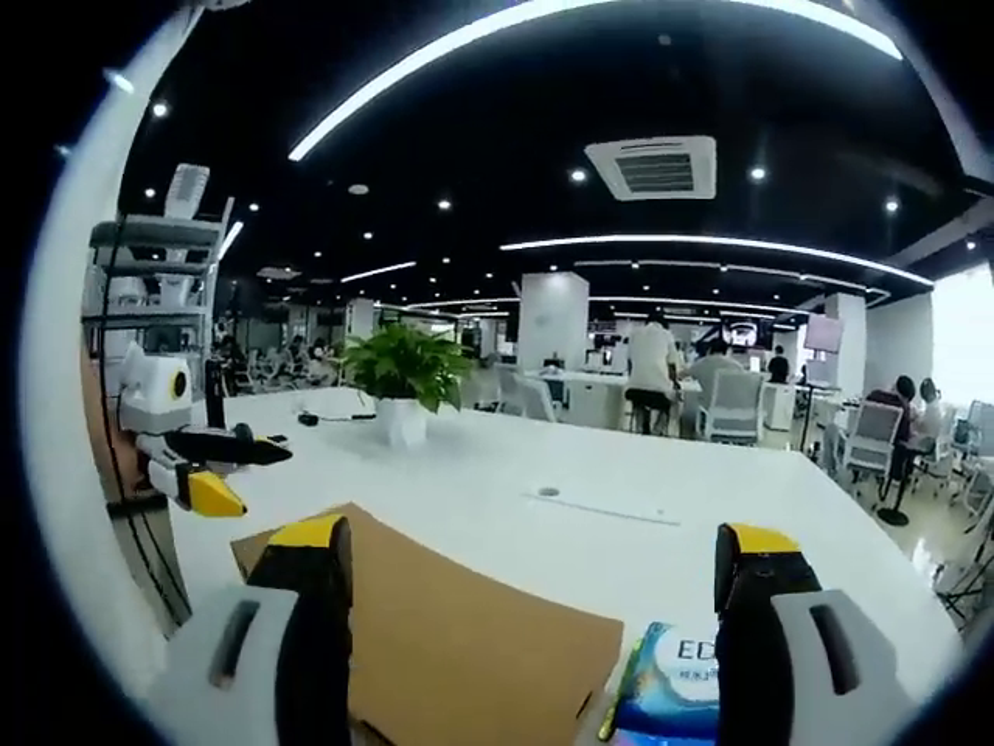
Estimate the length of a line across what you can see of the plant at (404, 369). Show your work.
Actual size ≈ 17.8 cm
Edges: (397, 398), (415, 330)
Size in pixels = √((415 - 397)² + (398 - 330)²) = 70 px
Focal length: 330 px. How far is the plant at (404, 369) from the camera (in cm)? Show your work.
Depth = focal length × actual size / size in pixels = 330 × 17.8 / 70 = 83.9 cm
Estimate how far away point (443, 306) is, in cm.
568.8
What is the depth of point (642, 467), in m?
0.745
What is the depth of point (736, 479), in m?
0.627
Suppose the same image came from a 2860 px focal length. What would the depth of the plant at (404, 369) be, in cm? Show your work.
Depth = focal length × actual size / size in pixels = 2860 × 17.8 / 70 = 727.3 cm
